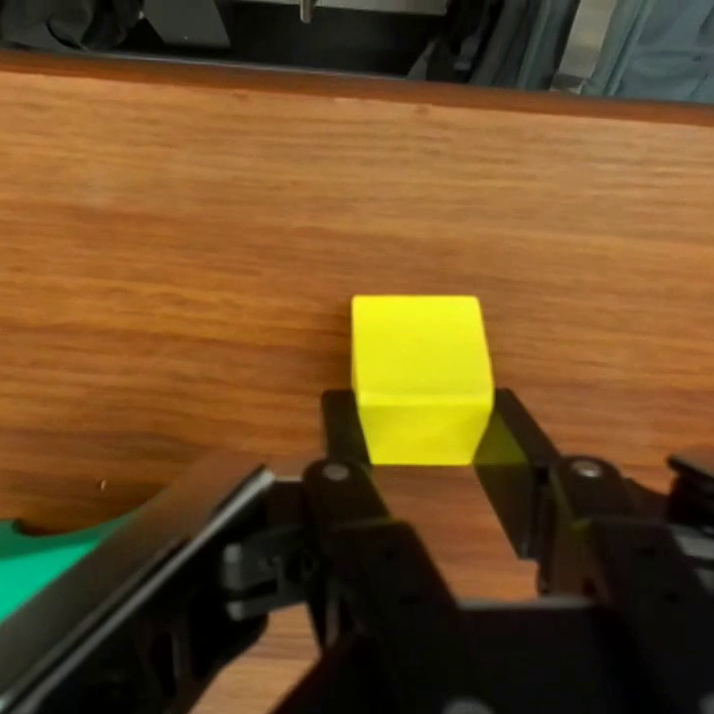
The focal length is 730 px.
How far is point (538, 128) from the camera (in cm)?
17.1
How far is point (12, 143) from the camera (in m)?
0.176
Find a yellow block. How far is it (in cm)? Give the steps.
Pixel: (421, 358)
Endpoints: (422, 297), (422, 464)
Size in pixels = 464 - 297 = 167 px
Real size ≈ 3.9 cm
Distance = focal length × real size / size in pixels = 730 × 3.9 / 167 = 17.0 cm
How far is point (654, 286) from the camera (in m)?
0.176
